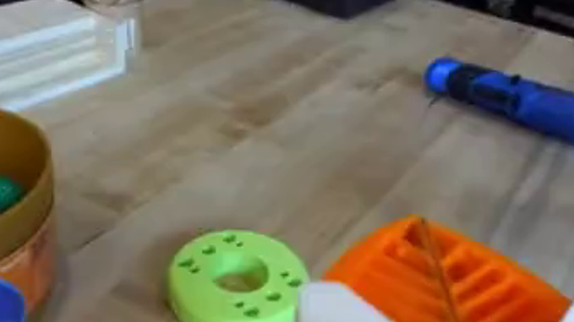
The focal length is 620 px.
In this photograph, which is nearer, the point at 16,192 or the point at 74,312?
the point at 16,192

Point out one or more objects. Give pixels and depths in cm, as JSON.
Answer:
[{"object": "blue screwdriver", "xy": [528, 101], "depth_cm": 63.6}]

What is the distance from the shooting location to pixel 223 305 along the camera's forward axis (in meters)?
0.363

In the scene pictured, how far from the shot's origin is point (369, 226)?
482mm

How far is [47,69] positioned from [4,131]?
0.849 feet

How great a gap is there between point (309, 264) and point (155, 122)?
238mm

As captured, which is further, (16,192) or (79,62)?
(79,62)

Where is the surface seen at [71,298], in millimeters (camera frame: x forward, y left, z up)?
(383, 136, -87)

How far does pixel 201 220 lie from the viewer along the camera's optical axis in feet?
1.532

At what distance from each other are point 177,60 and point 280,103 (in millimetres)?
147

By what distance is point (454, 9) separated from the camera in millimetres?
990

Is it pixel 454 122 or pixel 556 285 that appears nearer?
pixel 556 285

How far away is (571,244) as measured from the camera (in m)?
0.490

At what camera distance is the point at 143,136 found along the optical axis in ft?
1.864

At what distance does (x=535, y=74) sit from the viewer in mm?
791

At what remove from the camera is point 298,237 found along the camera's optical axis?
462 mm

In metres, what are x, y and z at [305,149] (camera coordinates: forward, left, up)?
(0.575, -0.017, 0.010)

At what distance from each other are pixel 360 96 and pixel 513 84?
0.506ft
